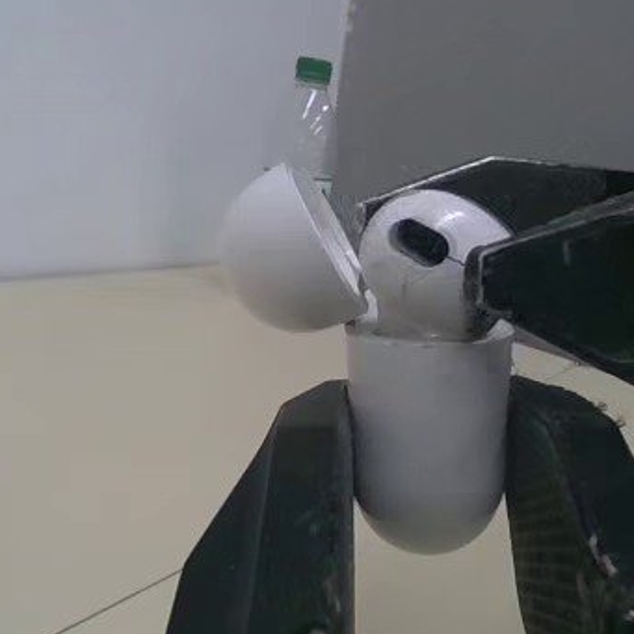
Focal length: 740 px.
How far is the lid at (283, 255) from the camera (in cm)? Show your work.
Actual size ≈ 1.7 cm
Edge pixels: (248, 185), (320, 328)
Size in the image = √((320 − 248)² + (328 − 185)²) = 160 px
Depth = focal length × actual size ÷ size in the image = 740 × 1.7 ÷ 160 = 7.9 cm
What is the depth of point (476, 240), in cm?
7.5
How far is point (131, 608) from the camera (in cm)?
25.9
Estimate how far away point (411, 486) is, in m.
0.084
